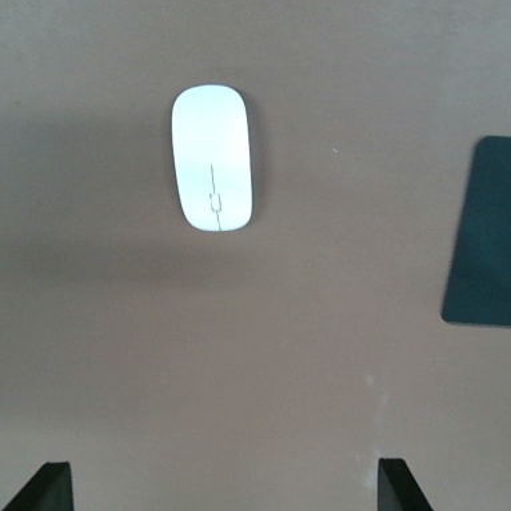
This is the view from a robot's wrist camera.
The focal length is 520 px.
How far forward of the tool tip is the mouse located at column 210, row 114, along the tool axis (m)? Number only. 0.235
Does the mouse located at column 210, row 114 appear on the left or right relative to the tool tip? left
